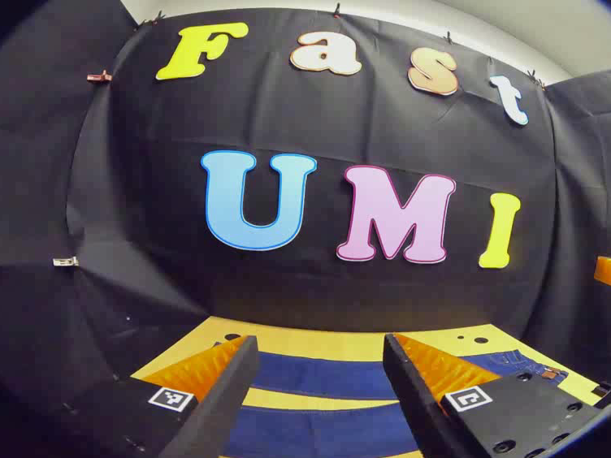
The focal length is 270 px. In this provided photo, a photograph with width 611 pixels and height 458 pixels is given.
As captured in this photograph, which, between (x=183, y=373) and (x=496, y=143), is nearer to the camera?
(x=183, y=373)

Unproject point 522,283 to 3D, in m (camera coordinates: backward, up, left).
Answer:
(-0.723, -0.249, -0.825)

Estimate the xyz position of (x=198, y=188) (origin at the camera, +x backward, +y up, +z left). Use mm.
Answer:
(-725, 134, 322)

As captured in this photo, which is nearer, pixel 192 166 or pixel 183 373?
pixel 183 373

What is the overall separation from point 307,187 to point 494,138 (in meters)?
0.704

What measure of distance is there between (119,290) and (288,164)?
30.21 inches

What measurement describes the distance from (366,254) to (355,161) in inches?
12.12

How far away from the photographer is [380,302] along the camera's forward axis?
2.513 feet

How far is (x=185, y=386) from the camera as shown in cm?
8.0

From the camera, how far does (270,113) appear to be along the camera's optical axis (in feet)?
2.246

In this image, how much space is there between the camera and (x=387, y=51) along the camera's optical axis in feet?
2.144

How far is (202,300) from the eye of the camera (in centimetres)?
79.0

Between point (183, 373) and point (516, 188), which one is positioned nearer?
point (183, 373)

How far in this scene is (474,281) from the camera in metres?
0.733

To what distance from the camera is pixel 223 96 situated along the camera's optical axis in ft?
2.208

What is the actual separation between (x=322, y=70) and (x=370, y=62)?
0.168m

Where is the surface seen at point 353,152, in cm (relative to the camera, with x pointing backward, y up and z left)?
(-70.5, 25.0, -13.7)

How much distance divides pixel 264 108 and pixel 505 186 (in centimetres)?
85.9

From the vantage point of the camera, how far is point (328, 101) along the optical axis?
26.80 inches

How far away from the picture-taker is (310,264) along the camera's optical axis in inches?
29.94

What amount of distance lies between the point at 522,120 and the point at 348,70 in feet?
2.413
